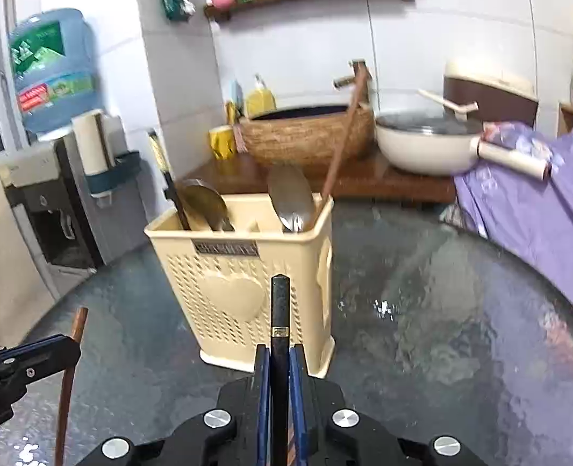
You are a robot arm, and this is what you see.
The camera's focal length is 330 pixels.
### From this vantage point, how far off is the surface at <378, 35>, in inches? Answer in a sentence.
The depth of the surface at <378, 35> is 38 in.

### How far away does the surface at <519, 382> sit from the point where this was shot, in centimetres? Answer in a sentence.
The surface at <519, 382> is at a depth of 24 cm.

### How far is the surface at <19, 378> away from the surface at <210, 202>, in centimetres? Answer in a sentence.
The distance from the surface at <19, 378> to the surface at <210, 202> is 21 cm.

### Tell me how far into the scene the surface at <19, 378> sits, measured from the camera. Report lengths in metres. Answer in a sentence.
The distance between the lens and the surface at <19, 378> is 0.11 m.

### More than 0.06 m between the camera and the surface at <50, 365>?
yes

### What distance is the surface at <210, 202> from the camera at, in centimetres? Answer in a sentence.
The camera sees the surface at <210, 202> at a depth of 29 cm.

